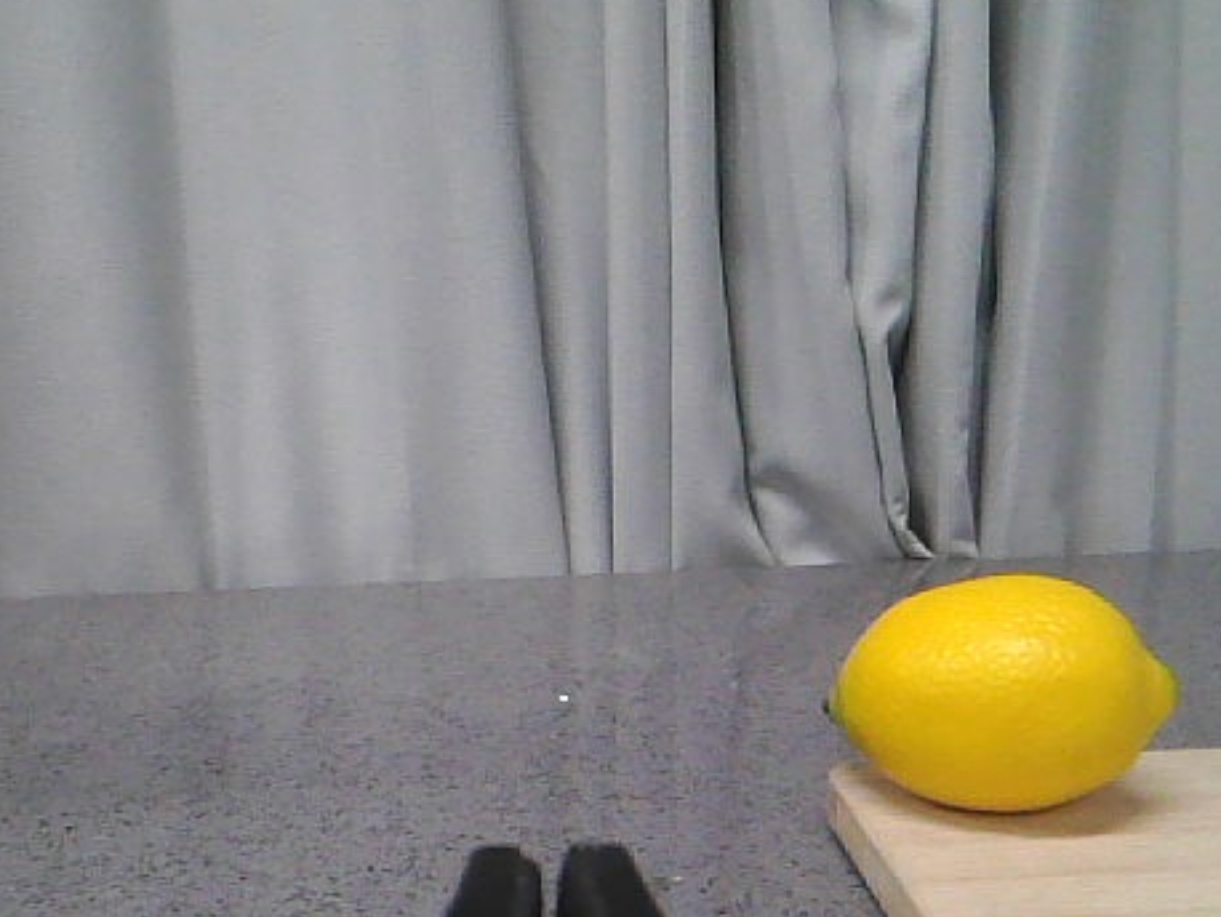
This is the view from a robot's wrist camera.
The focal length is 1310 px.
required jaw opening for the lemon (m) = 0.08
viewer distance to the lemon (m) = 0.35
